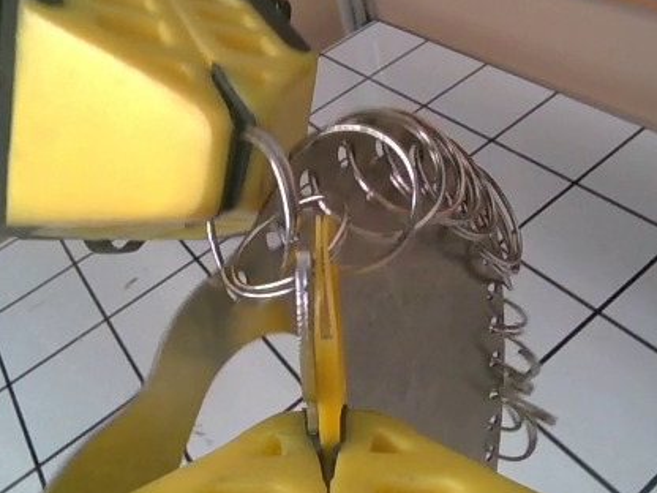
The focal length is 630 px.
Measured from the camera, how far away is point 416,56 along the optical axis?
0.763 meters

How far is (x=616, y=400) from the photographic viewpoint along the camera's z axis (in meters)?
0.422

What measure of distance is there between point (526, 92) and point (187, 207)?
0.642 meters

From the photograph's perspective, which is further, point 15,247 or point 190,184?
point 15,247

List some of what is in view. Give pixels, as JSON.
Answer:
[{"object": "pale grey band", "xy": [444, 310]}, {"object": "small yellow key", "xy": [322, 342]}]

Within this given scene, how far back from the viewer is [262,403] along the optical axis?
48.2cm

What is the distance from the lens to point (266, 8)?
0.129 metres

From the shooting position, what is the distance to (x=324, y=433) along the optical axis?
82 millimetres

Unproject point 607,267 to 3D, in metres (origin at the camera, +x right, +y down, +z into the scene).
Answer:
(0.219, 0.016, 0.494)

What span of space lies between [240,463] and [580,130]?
0.606 meters

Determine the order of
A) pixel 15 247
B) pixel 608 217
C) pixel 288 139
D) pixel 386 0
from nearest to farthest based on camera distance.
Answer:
pixel 288 139
pixel 608 217
pixel 15 247
pixel 386 0

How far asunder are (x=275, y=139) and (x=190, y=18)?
0.107 ft

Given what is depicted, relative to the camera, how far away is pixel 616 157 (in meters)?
0.571

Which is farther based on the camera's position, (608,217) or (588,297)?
(608,217)

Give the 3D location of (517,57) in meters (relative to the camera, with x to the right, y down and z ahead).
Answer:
(0.213, -0.213, 0.698)

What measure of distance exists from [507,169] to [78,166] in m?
0.548

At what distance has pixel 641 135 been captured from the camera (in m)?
0.582

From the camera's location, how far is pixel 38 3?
8.7cm
